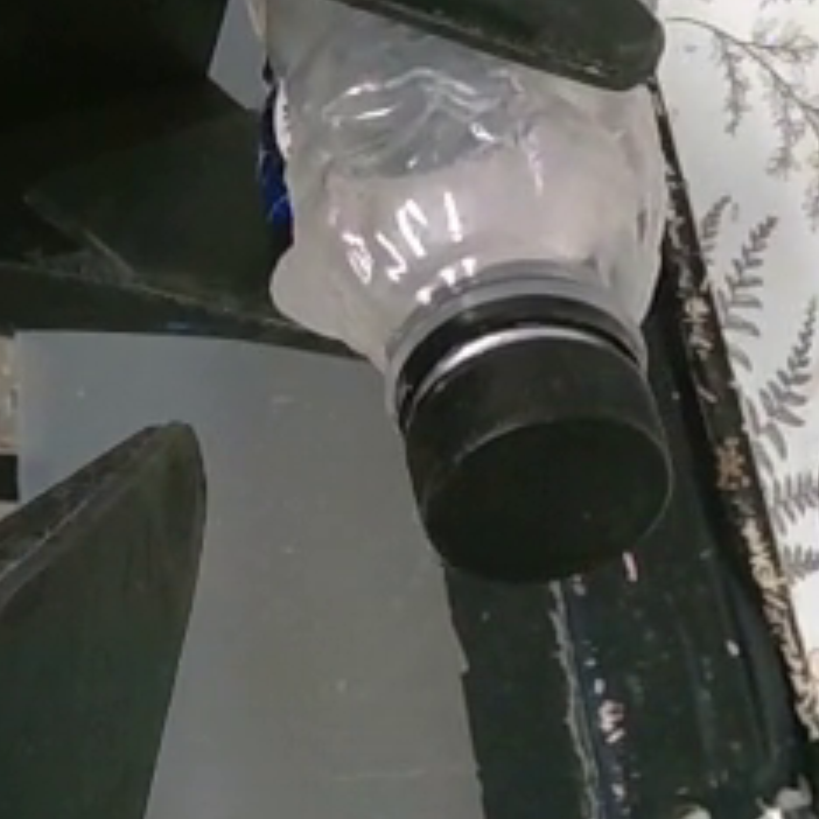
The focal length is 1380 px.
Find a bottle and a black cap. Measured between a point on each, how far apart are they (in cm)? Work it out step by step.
Bottle: at (467, 197), depth ≈ 17.0 cm
Black cap: at (537, 435), depth ≈ 14.9 cm
Gap in the image plane ≈ 2.8 cm
Depth gap = 17.0 − 14.9 = 2.1 cm
Total distance = √(gap in the image plane² + depth gap²) = √(2.8² + 2.1²) = 3.5 cm
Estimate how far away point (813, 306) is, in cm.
37.6
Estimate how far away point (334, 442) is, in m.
0.55
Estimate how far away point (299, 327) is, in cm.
21.2
